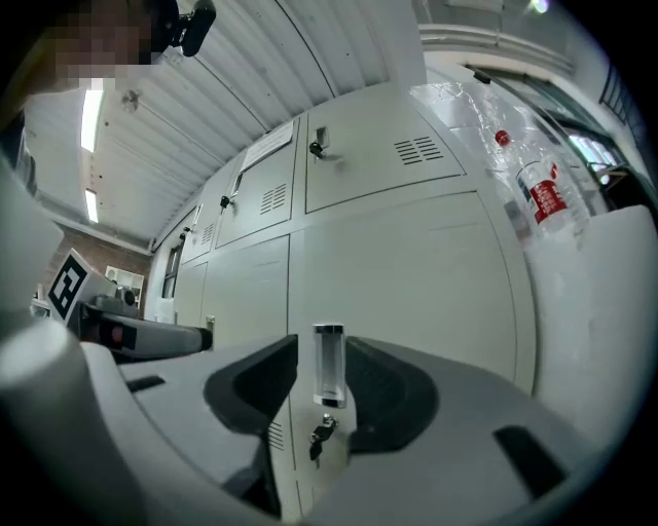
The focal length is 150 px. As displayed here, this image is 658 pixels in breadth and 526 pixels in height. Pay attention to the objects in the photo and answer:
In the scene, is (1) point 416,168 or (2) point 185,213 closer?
(1) point 416,168

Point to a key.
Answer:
[321, 437]

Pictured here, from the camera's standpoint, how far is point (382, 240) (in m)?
0.199

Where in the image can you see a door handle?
(328, 366)

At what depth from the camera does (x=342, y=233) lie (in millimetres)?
224

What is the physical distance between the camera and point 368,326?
178 millimetres

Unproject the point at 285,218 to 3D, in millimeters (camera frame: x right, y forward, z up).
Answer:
(-69, 275, 82)

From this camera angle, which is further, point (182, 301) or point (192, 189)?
point (192, 189)

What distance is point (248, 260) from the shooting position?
288mm

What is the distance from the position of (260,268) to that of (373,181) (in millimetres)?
243

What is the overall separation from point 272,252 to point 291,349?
20.4cm

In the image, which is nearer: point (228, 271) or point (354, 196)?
point (354, 196)

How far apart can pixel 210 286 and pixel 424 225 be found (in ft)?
1.483

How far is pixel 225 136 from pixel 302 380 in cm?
204.6

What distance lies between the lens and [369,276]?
19.4 centimetres

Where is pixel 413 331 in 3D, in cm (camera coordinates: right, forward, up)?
(10.4, 15.6, -7.9)

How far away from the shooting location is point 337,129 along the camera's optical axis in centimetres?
28.4

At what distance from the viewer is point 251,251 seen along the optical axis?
0.954ft

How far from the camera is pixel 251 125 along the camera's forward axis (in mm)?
1107
